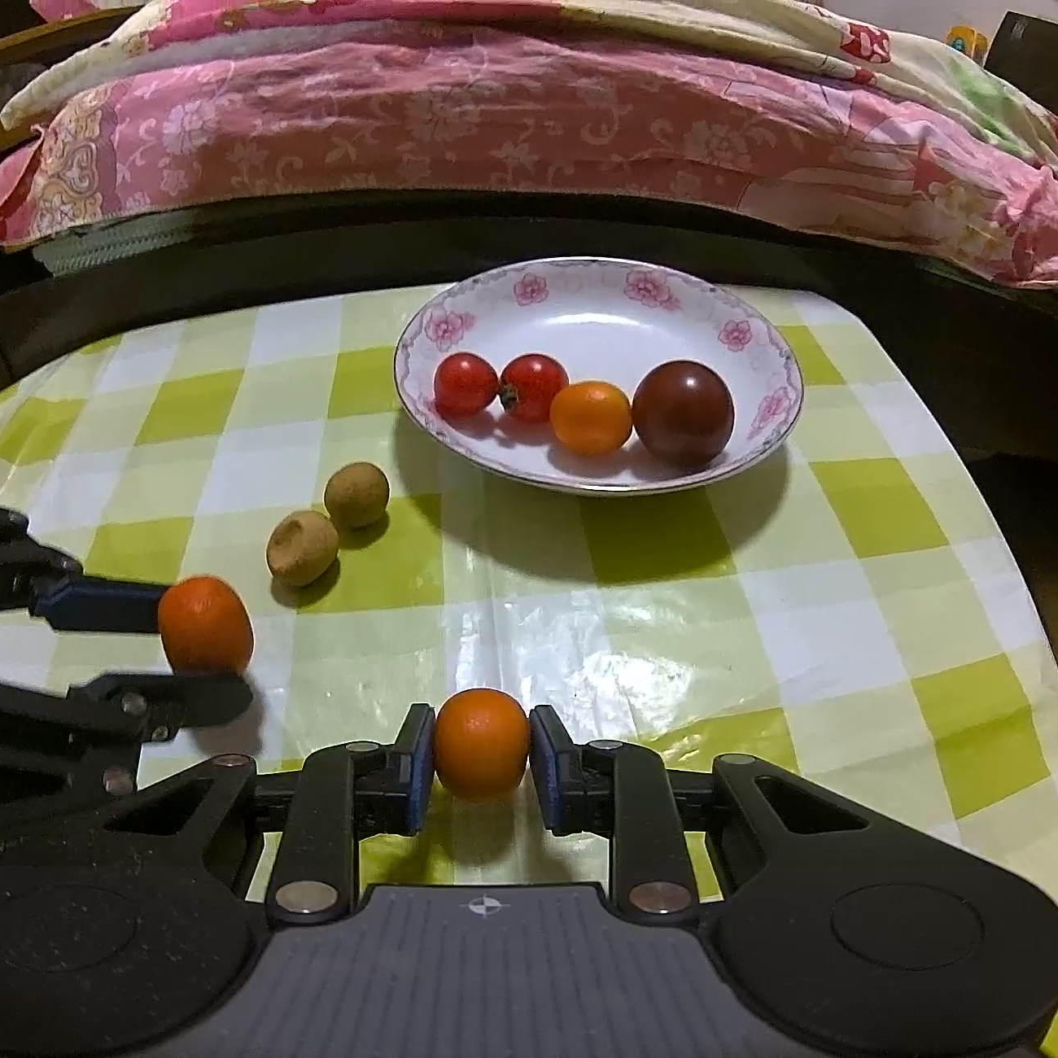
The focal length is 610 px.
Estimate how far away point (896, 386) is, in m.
0.272
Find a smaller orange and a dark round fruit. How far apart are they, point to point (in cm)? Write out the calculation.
Smaller orange: pixel (590, 417), depth ~ 22.8 cm
Dark round fruit: pixel (680, 402), depth ~ 21.3 cm
Difference across the image ~ 3.3 cm
Depth difference = 22.8 - 21.3 = 1.5 cm
Distance = sqrt(difference across the image**2 + depth difference**2) = sqrt(3.3**2 + 1.5**2) = 3.6 cm
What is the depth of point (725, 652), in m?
0.195
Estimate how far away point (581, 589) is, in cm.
21.5
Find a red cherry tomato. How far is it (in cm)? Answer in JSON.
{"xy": [531, 380], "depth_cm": 24.0}
